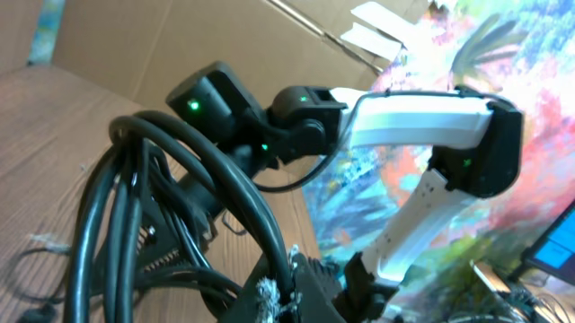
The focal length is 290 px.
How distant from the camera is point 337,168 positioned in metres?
1.08

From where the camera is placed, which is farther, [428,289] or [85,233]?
[428,289]

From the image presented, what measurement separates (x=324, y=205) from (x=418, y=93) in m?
0.86

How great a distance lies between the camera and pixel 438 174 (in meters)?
0.40

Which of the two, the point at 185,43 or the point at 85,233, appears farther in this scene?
the point at 185,43

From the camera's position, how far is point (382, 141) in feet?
1.09

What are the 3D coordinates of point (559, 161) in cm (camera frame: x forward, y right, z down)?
(120.1, 112.5, 0.0)

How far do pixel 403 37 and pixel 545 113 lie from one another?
68.1cm

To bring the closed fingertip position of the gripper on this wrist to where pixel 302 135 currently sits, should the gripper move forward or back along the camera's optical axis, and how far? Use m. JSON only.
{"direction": "forward", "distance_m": 0.196}

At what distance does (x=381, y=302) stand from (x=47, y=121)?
28.33 inches

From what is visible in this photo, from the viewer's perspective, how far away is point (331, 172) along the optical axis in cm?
109.1

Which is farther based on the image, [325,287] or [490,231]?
[490,231]

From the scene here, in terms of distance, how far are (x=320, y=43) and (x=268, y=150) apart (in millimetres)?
625

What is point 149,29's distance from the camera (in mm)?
757

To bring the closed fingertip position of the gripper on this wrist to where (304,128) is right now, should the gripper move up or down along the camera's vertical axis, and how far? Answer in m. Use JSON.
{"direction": "up", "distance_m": 0.066}

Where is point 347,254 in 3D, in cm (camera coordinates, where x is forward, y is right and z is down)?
(134.2, 27.0, 42.6)

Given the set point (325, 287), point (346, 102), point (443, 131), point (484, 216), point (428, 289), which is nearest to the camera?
point (346, 102)

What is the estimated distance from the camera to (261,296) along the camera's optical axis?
0.06m

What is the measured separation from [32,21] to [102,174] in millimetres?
824

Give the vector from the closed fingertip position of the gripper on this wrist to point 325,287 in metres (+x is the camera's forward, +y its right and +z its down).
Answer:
(0.516, 0.079, 0.230)

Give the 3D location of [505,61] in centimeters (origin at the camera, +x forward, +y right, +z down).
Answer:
(95.0, 71.3, -33.1)

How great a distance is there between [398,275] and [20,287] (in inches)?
19.85

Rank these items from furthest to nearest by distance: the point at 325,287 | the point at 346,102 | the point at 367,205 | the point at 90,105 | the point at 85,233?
the point at 367,205 → the point at 90,105 → the point at 325,287 → the point at 346,102 → the point at 85,233

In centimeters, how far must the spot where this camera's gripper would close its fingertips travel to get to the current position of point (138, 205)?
6.5

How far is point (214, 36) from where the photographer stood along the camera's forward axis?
78.3 cm

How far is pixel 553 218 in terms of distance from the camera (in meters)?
1.37

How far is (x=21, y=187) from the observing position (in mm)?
448
